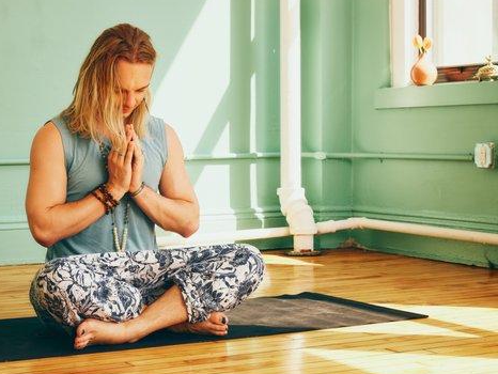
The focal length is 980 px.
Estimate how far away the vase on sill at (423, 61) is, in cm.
483.6
